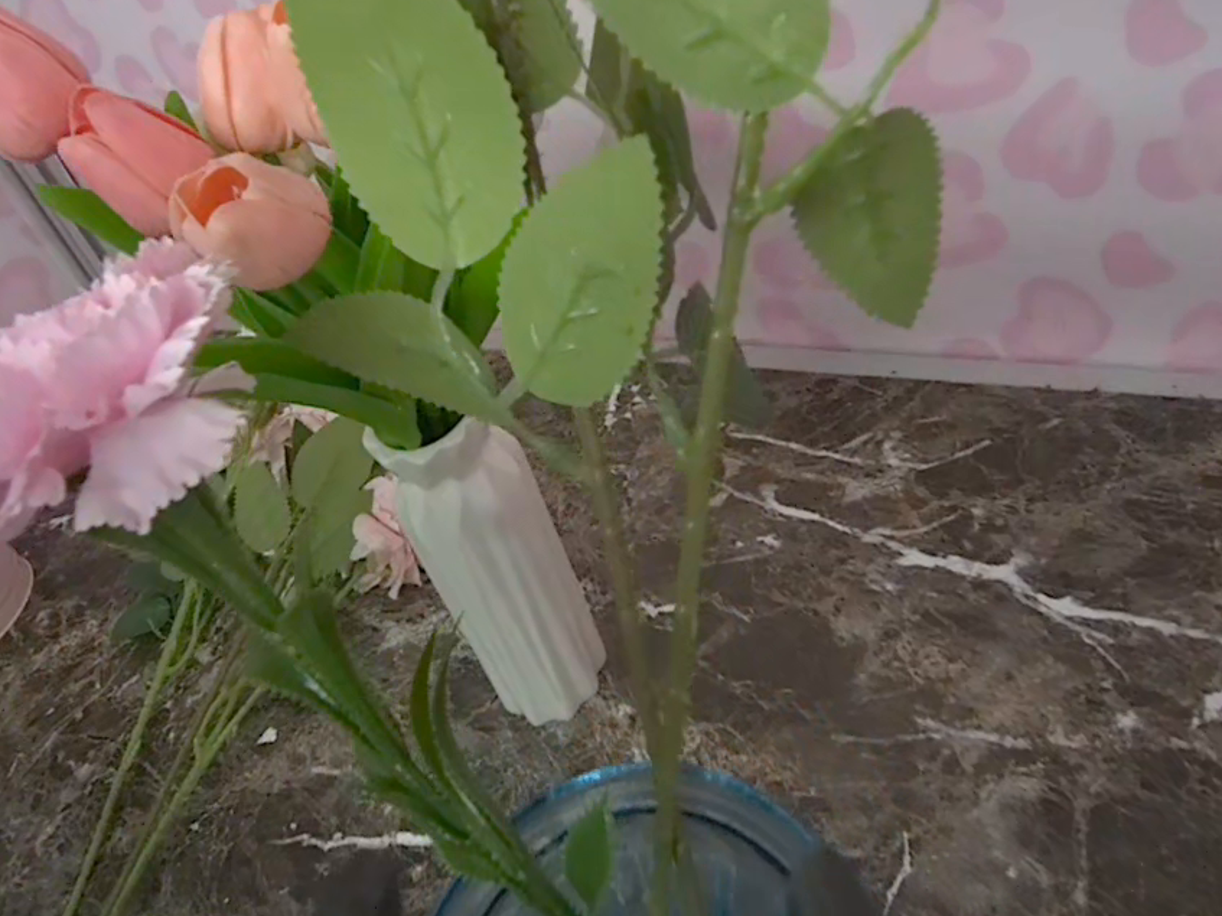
Input: To line the pink carnation near x=69, y=401 up horizontally with the white vase near x=465, y=485 in the image, which way should it not slide, right or left?
Output: left
Input: From the camera's view, which way should the white vase near x=465, y=485 be slid if it is meant to get closer to the pink carnation near x=69, y=401 sideways: right or left?
Output: left
